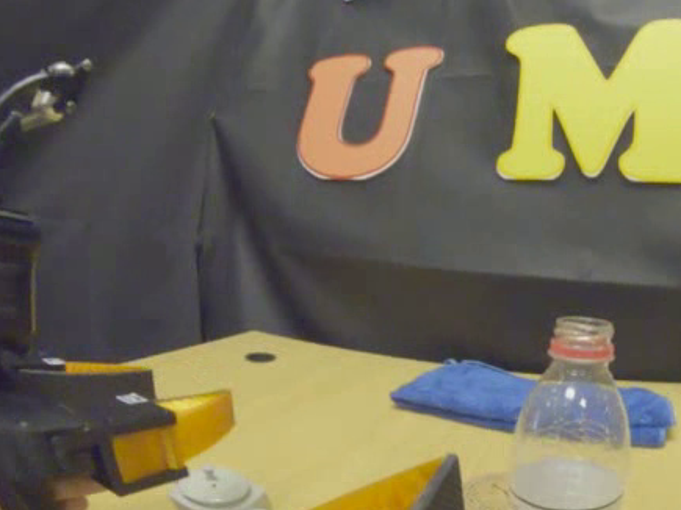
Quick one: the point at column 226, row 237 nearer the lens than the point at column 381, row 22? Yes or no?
no

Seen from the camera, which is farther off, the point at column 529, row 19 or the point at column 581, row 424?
point at column 529, row 19

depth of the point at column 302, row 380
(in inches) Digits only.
32

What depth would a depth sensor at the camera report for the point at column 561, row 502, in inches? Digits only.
8

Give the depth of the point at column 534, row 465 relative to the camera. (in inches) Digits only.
8

